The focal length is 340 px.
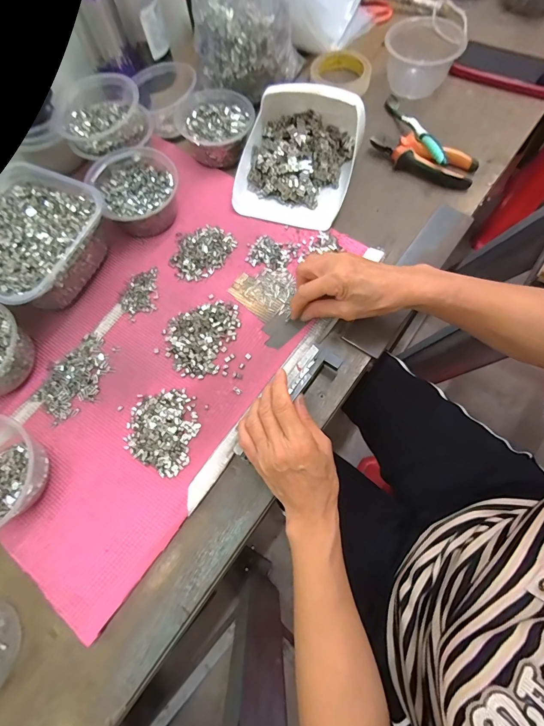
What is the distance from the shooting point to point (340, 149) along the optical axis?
49.2 cm

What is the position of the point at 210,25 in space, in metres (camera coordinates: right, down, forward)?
(-0.082, -0.451, 0.459)

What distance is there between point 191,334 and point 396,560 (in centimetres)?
42.1

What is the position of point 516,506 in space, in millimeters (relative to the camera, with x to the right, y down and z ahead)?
(281, 165, 395)

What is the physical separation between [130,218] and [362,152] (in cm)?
35.7

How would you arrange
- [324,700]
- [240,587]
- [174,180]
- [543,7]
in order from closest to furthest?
[324,700]
[174,180]
[543,7]
[240,587]

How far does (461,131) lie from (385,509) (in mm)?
590

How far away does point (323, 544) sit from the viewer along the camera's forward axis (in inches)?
12.72

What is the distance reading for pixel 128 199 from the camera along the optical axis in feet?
1.514

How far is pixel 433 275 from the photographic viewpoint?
35.3 centimetres

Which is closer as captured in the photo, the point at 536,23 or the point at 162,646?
the point at 162,646

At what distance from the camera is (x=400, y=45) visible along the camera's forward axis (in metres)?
0.555

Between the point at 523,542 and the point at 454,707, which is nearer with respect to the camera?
the point at 454,707

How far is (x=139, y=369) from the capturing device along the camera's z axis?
41.3cm

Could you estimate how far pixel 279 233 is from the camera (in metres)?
0.469

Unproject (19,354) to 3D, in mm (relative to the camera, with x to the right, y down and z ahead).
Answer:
(-283, -9, 385)

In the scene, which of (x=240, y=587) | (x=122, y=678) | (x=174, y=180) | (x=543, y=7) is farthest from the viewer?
(x=240, y=587)

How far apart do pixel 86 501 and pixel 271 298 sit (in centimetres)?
30.9

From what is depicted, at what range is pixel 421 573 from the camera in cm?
39.0

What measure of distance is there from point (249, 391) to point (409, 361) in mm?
530

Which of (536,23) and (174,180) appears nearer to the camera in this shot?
(174,180)

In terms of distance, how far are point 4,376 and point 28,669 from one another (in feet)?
0.937

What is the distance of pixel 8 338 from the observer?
0.376 meters
